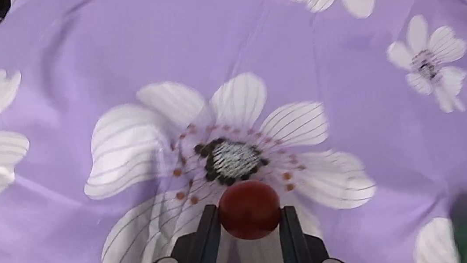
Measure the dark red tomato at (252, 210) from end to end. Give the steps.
Real size ~ 2.8 cm
Edges: (218, 210), (280, 210)
Size in the image = 280 - 218 = 62 px
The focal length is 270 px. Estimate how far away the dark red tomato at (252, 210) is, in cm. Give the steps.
Distance = focal length * real size / size in the image = 270 * 2.8 / 62 = 12.2 cm
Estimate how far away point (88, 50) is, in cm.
24.1
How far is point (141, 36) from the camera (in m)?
0.280
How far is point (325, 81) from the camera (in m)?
0.324
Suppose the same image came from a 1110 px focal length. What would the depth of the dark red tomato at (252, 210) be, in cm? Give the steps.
Distance = focal length * real size / size in the image = 1110 * 2.8 / 62 = 50.1 cm
